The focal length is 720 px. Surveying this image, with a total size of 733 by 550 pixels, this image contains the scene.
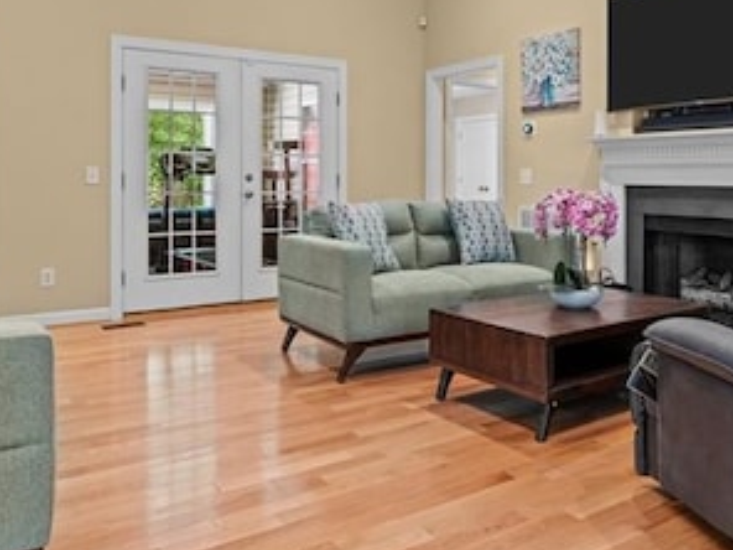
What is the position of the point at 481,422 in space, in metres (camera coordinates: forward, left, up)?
(3.18, -0.51, -0.62)

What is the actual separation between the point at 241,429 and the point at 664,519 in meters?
1.69

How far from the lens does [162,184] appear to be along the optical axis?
18.8 feet

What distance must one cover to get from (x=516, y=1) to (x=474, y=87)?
3465 mm

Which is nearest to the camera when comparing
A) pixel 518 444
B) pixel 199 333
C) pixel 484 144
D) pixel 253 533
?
pixel 253 533

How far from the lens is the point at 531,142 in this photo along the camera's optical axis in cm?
565

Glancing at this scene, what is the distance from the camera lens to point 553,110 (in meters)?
5.40

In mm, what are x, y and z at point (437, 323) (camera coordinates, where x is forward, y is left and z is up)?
(3468, -346, -215)

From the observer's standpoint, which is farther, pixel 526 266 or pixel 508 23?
pixel 508 23

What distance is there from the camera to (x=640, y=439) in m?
2.52

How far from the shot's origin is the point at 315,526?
2331 millimetres

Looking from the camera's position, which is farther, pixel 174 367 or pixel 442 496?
pixel 174 367

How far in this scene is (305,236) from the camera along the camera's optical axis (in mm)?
4225

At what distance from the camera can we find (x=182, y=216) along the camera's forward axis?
19.1ft

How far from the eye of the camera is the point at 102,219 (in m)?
5.46

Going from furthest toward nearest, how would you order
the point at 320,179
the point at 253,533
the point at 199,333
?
the point at 320,179 → the point at 199,333 → the point at 253,533

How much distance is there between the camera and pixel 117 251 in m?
5.53

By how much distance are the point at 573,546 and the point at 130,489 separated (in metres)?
1.48

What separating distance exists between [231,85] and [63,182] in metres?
1.51

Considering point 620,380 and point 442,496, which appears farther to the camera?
point 620,380

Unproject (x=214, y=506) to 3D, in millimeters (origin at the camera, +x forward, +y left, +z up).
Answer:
(2488, 485, -734)

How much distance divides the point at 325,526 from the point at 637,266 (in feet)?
10.8

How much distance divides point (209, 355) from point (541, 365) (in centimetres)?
223
